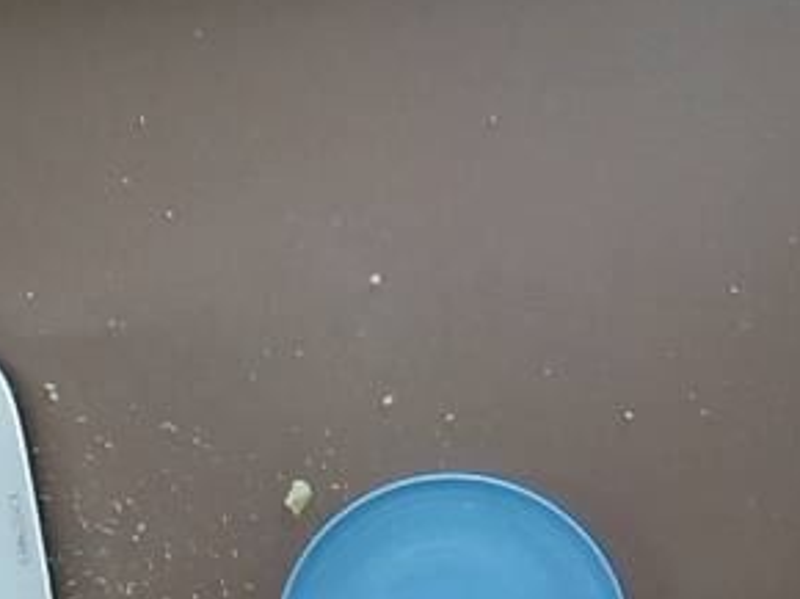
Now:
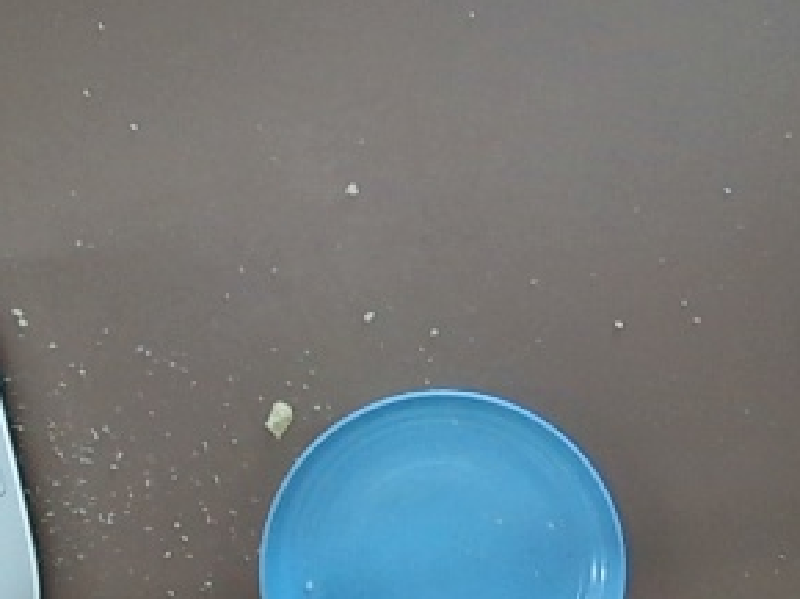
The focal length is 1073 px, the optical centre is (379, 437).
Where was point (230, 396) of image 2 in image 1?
[251, 473]
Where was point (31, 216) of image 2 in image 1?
[68, 296]
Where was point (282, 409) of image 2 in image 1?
[301, 488]
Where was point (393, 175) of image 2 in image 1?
[414, 267]
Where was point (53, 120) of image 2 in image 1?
[93, 206]
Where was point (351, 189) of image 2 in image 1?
[374, 278]
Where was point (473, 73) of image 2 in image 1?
[493, 173]
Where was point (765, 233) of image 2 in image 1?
[770, 331]
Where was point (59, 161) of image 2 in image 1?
[97, 244]
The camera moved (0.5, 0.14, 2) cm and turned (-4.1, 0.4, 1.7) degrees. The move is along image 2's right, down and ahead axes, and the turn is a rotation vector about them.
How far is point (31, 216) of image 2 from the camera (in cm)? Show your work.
In image 1: (68, 296)
Lens distortion: small
Without the rotation = (68, 296) rotated by (4.1, -0.4, -1.7) degrees = (51, 226)
Disparity in x = 51 - 31 = 20 px
Pixels from centre = 51 - 379 = -328 px
Depth = (focal length * move right - pixels from centre * move ahead) / disparity = (1073 * 0.5 - (-328) * 2) / 20 = (536.5 - (-656)) / 20 = 1192.5 / 20 = 59.6 cm
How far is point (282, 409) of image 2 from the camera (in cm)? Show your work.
In image 1: (301, 488)
Lens distortion: small
Without the rotation = (301, 488) rotated by (4.1, -0.4, -1.7) degrees = (294, 414)
Disparity in x = 294 - 282 = 12 px
Pixels from centre = 294 - 379 = -85 px
Depth = (focal length * move right - pixels from centre * move ahead) / disparity = (1073 * 0.5 - (-85) * 2) / 12 = (536.5 - (-170)) / 12 = 706.5 / 12 = 58.9 cm
